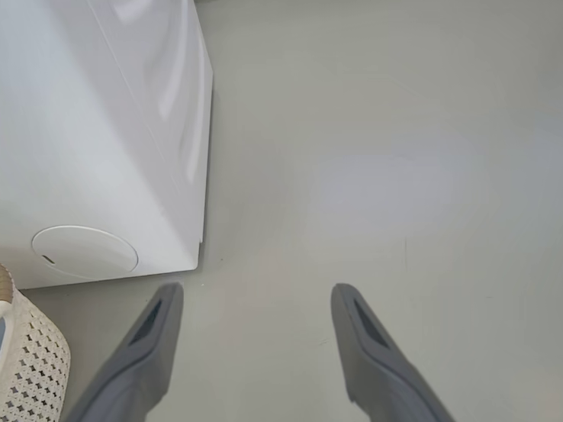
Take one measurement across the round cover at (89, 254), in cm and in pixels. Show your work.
True size ~ 10.3 cm
Edges: (34, 254), (137, 254)
Apparent size = 137 - 34 = 103 px
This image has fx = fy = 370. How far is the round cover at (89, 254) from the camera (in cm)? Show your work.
Distance = focal length * true size / apparent size = 370 * 10.3 / 103 = 37.0 cm
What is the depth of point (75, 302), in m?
0.44
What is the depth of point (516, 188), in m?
0.40
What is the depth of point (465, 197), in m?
0.41
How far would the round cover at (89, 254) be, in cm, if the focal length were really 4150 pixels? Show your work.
Distance = focal length * true size / apparent size = 4150 * 10.3 / 103 = 415.0 cm
